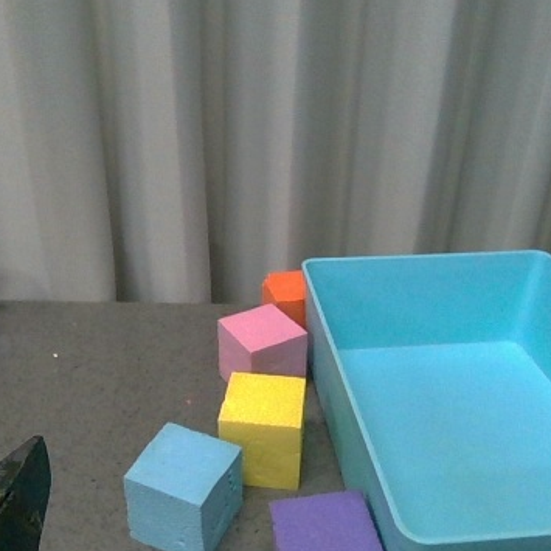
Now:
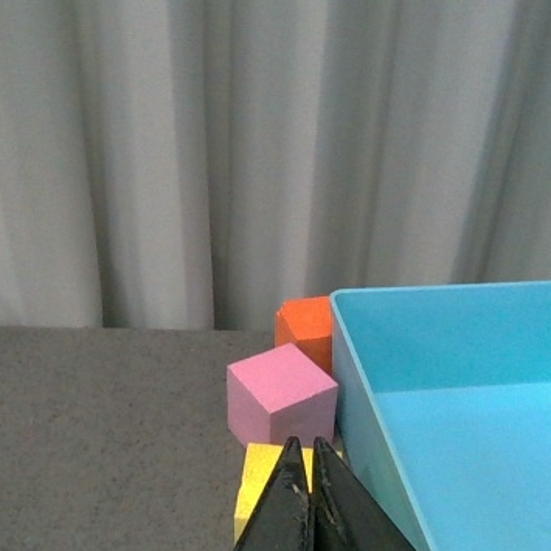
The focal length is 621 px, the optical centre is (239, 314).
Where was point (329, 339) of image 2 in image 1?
[303, 301]
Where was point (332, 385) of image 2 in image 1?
[303, 333]
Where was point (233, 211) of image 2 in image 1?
[227, 201]
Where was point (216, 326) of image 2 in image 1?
[213, 301]
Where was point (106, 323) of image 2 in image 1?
[119, 298]
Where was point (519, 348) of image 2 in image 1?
[464, 310]
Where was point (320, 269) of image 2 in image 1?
[302, 250]
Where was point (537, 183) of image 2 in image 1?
[486, 175]
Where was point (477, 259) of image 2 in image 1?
[442, 240]
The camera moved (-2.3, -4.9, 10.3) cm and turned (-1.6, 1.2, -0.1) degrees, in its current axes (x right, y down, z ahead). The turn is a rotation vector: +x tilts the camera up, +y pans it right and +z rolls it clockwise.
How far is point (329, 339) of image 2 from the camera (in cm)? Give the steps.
Same point in image 1: (303, 301)
Lens distortion: small
Corrected for the turn = (303, 301) rotated by (1.6, -1.2, 0.1) degrees = (290, 284)
Shift in y = 284 - 339 = -55 px
Pixels from centre = 284 - 314 = -30 px
Depth = (focal length * move down - pixels from centre * move ahead) / shift = (621 * (-4.9) - (-30) * 10.3) / (-55) = (-3042.9 - (-309)) / (-55) = -2733.9 / (-55) = 49.7 cm
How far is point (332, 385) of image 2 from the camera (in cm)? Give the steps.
Same point in image 1: (303, 333)
Lens distortion: small
Corrected for the turn = (303, 333) rotated by (1.6, -1.2, 0.1) degrees = (290, 316)
Shift in y = 316 - 385 = -69 px
Pixels from centre = 316 - 314 = 2 px
Depth = (focal length * move down - pixels from centre * move ahead) / shift = (621 * (-4.9) - 2 * 10.3) / (-69) = (-3042.9 - 20.6) / (-69) = -3063.5 / (-69) = 44.4 cm
